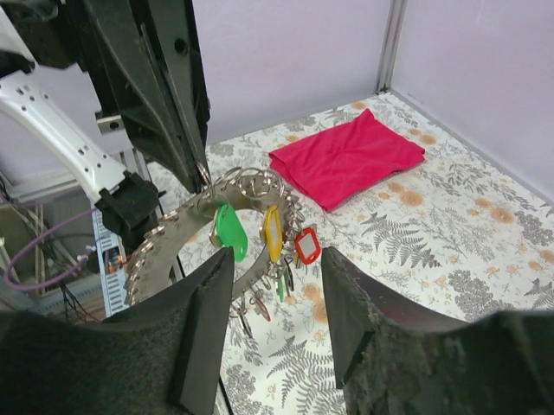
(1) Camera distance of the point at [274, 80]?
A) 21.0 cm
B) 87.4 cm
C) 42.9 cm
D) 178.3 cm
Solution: B
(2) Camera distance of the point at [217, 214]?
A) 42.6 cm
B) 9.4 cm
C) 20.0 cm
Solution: C
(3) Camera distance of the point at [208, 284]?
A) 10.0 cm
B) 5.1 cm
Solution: A
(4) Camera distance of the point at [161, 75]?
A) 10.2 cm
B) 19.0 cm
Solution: B
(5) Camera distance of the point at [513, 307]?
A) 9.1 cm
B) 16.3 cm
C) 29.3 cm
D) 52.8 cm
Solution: D
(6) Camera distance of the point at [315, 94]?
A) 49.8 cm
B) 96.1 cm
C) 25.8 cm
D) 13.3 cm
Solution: B
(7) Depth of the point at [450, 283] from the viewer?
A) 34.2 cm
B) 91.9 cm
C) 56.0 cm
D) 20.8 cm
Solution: C
